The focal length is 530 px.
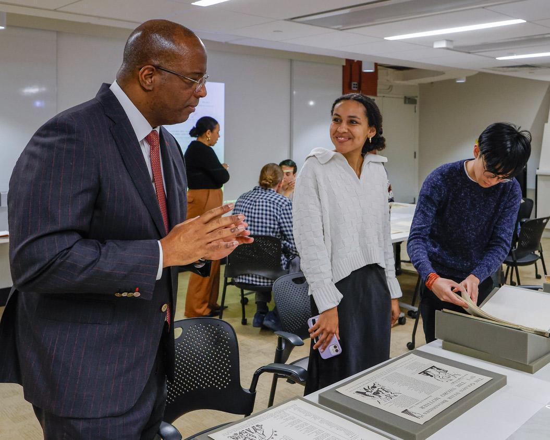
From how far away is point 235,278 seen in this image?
4.45m

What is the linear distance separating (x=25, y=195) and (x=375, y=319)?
1.47m

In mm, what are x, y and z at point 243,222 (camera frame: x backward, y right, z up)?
(-1248, -74, -7)

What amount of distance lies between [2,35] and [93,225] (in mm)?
4914

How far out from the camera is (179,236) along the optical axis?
1.18 meters

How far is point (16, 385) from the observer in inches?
139

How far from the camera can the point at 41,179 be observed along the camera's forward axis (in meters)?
1.12

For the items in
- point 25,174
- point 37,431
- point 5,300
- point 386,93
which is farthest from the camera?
point 386,93

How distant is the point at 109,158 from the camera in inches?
47.6

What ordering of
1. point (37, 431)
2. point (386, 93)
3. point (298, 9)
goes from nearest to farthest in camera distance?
point (37, 431) → point (298, 9) → point (386, 93)

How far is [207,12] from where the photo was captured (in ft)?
14.7

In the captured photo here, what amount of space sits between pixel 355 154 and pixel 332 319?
2.23 ft

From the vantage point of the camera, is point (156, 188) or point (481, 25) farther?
point (481, 25)

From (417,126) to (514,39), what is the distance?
6232 millimetres

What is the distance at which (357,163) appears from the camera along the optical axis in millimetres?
2221

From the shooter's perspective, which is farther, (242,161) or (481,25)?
(242,161)

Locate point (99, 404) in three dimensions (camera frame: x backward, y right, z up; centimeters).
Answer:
(-122, -40, -42)

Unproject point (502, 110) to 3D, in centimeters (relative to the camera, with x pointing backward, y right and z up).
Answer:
(-1051, 449, 215)

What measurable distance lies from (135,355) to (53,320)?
0.67ft

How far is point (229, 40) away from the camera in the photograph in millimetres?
6289

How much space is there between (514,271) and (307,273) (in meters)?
5.64

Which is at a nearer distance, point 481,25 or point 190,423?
point 190,423

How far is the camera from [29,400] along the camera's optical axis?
126 cm
